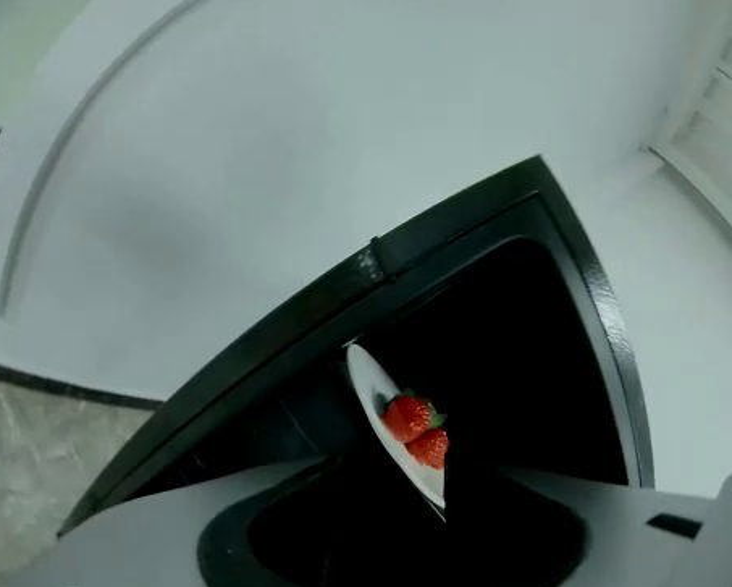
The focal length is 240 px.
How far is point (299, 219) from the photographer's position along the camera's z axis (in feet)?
1.742

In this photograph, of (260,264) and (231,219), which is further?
(260,264)

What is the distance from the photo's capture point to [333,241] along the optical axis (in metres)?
0.610

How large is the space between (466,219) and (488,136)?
1.978 feet

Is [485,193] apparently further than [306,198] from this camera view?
No

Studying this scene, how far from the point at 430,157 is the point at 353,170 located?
0.186m

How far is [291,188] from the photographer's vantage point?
18.68 inches

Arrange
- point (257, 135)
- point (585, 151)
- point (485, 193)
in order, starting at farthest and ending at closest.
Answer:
point (585, 151), point (257, 135), point (485, 193)

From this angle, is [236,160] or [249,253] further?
[249,253]

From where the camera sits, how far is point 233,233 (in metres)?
0.478

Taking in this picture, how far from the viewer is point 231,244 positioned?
1.614 ft

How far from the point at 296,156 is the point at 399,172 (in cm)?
22.9

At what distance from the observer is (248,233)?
0.496 m

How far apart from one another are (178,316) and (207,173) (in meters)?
0.335

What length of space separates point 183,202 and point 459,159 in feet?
1.965

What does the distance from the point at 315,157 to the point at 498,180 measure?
421mm

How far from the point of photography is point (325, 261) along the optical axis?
25.24 inches

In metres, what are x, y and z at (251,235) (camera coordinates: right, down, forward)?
(-0.238, -0.125, 0.501)

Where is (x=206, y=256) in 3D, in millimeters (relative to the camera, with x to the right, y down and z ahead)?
(-329, -84, 475)

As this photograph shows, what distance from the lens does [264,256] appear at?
0.550 metres

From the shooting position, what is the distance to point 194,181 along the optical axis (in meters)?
0.380

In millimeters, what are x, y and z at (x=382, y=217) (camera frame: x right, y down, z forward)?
(38, -192, 617)

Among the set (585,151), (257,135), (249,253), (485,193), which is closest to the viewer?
(485,193)
